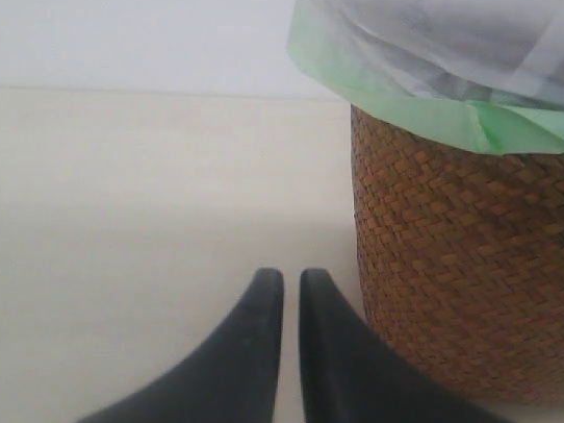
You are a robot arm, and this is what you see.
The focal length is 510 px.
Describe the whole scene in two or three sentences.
A brown woven basket stands on the right, with a thin pale green and whitish liner folded over its rim. The rest of the view is mostly a plain, pale surface with nothing on it. Two dark, out-of-focus gripper fingers reach up from the bottom edge.
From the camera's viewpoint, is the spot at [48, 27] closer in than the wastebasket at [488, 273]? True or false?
False
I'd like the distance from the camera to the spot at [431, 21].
Approx. 16.8 centimeters
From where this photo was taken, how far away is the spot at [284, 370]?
Approx. 31.9 centimeters
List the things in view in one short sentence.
A brown woven basket with a pale green and whitish plastic liner, a plain pale surface, and the dark, blurry gripper fingers are in view.
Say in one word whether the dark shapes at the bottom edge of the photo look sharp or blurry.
Blurry
